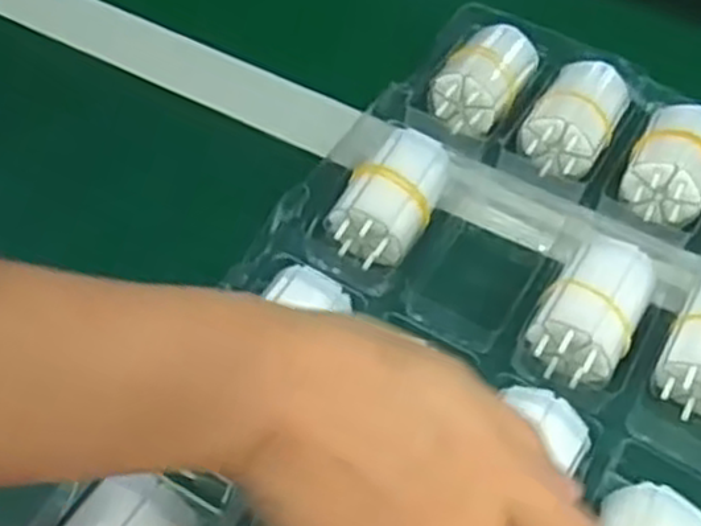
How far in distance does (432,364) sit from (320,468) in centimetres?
4.4

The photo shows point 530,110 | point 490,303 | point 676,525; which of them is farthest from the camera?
point 530,110

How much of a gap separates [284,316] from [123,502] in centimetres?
10.5

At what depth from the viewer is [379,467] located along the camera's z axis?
24.9 cm

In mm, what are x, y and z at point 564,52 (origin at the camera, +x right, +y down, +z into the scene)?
(113, -111, 489)

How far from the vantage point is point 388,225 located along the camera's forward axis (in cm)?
39.5

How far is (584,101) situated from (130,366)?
302 millimetres

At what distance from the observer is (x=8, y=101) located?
1.519ft

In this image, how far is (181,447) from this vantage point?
23.7 cm

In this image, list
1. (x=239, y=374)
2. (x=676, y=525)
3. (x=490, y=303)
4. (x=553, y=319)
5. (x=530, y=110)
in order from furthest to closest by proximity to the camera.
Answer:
(x=530, y=110), (x=490, y=303), (x=553, y=319), (x=676, y=525), (x=239, y=374)

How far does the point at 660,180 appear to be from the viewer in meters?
0.427

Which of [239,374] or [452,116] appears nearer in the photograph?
[239,374]

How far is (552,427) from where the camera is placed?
0.342 meters

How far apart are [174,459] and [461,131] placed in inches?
10.71

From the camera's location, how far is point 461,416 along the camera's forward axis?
26.0 centimetres

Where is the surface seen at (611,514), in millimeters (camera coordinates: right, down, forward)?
(92, 88, 325)

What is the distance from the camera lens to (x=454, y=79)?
1.487 feet

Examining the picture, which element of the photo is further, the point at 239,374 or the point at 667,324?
the point at 667,324

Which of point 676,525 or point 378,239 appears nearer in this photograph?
point 676,525

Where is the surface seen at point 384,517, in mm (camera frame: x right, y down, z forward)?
(9, 68, 247)

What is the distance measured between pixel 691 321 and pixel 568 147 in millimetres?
106

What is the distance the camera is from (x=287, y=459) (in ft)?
0.811

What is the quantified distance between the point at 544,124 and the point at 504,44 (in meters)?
0.056
